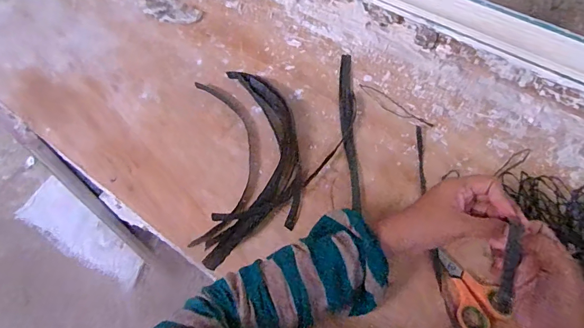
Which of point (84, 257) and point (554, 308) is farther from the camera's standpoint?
point (84, 257)

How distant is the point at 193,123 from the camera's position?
570 mm

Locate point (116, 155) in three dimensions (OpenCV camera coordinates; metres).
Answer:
(-0.244, -0.011, 0.547)

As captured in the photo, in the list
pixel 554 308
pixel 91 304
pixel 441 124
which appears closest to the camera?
pixel 554 308

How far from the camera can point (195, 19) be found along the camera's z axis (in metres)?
0.691

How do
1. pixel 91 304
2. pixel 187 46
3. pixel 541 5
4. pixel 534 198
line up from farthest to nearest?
pixel 541 5 → pixel 91 304 → pixel 187 46 → pixel 534 198

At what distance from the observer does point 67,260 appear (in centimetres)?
130.9

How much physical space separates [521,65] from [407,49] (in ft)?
0.545

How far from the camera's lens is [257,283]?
384 mm

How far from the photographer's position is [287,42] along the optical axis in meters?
0.659

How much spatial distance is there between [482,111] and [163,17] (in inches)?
21.56

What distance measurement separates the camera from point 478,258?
1.486 ft

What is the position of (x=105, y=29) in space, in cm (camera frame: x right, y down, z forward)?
(-31.8, -22.9, 66.9)

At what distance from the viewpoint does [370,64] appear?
2.065ft

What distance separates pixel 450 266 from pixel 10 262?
1419mm

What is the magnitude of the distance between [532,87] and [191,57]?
1.716 feet

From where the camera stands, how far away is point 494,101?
0.583 metres

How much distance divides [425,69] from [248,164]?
31.8 cm

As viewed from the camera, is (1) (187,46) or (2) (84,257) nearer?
(1) (187,46)

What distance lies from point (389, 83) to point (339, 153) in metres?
0.156

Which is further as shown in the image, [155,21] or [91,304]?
[91,304]

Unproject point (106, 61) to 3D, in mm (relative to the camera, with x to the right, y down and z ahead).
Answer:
(-300, -165, 633)

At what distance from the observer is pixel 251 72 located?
62.2cm
